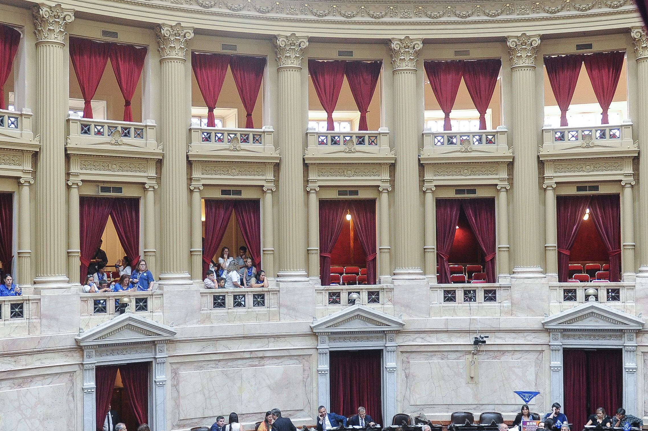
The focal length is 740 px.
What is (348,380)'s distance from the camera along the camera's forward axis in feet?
69.2

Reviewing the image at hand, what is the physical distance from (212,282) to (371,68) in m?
8.32

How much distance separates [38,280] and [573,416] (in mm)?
15267

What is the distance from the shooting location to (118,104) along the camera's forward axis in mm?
24891

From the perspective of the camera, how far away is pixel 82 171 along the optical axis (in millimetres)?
19177

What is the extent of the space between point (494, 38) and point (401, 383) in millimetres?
10782

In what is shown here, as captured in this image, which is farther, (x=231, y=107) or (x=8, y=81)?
(x=231, y=107)

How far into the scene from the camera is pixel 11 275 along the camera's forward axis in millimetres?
17905

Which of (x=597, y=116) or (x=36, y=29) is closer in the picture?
(x=36, y=29)

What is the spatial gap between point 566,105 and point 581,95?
608 centimetres

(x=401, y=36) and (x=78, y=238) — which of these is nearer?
(x=78, y=238)

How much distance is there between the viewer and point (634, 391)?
2080cm

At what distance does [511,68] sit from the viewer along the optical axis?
2299cm

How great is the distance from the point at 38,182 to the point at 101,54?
167 inches

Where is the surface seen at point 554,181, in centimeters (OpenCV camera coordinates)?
(687, -101, 2253)

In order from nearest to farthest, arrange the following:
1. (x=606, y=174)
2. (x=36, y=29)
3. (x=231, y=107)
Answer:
(x=36, y=29)
(x=606, y=174)
(x=231, y=107)

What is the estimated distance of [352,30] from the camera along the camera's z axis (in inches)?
878

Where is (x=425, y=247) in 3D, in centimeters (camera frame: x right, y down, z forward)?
(304, 99, 2248)

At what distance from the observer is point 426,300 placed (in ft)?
71.2

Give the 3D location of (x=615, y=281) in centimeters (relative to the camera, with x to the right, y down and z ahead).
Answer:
(862, 198, 2231)

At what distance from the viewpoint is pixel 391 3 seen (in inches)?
890

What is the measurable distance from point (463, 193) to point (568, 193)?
309 cm

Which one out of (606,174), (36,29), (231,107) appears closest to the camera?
(36,29)
